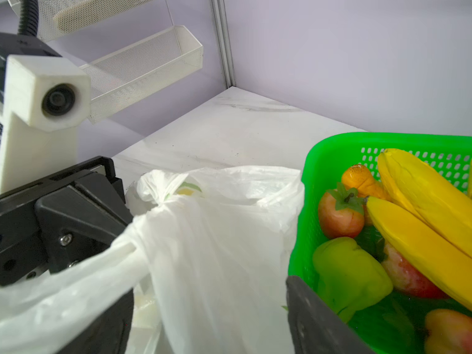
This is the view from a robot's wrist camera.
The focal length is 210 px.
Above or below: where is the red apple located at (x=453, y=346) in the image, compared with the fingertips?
The red apple located at (x=453, y=346) appears below the fingertips in the image.

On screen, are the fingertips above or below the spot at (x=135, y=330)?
In the photo, the fingertips are above the spot at (x=135, y=330).

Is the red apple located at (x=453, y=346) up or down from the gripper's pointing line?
It's down.

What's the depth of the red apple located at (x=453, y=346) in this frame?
Depth: 6.9 inches.

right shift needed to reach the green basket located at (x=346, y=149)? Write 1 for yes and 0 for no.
1

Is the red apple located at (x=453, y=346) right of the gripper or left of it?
Right!

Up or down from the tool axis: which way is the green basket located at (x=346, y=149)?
It's down in the gripper's frame.

